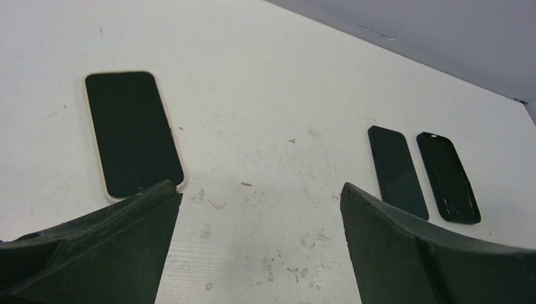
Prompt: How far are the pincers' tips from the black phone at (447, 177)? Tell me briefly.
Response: About 41.1 centimeters.

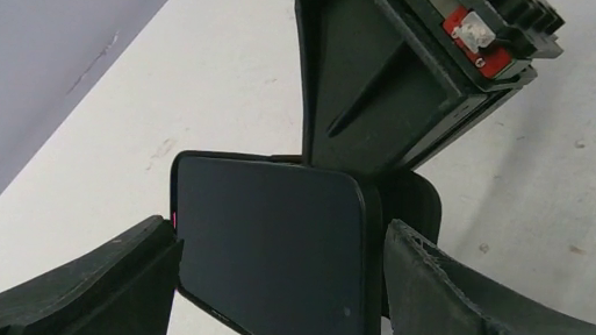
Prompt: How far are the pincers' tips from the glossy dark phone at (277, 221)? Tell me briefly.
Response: About 3.5 centimeters.

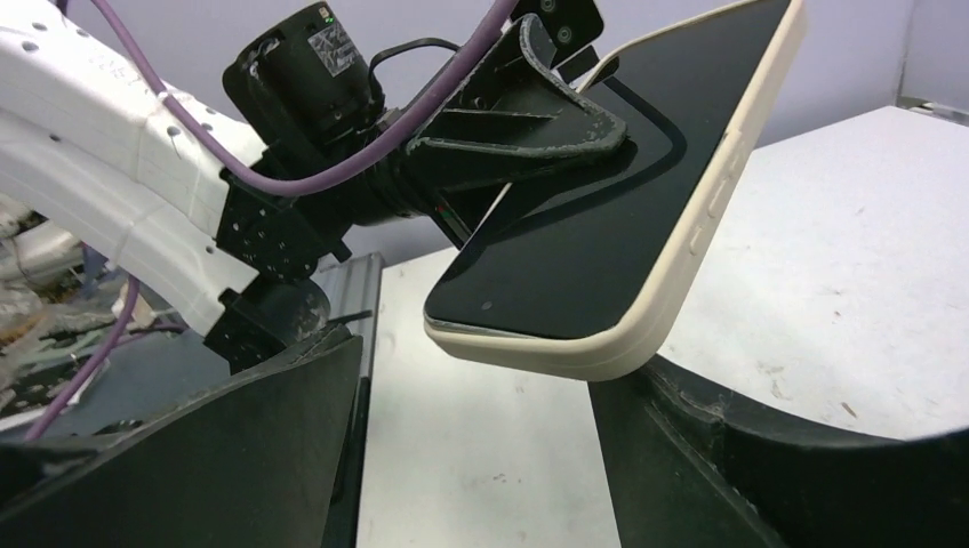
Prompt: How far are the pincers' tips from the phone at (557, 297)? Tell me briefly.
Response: About 4.4 centimeters.

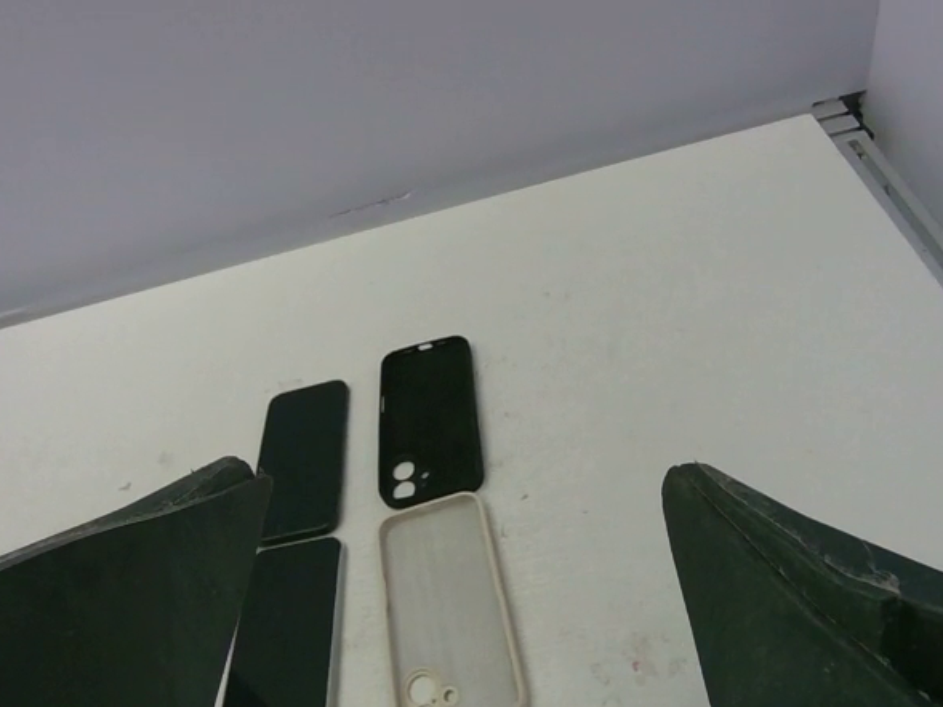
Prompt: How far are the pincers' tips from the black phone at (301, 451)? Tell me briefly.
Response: About 41.6 centimeters.

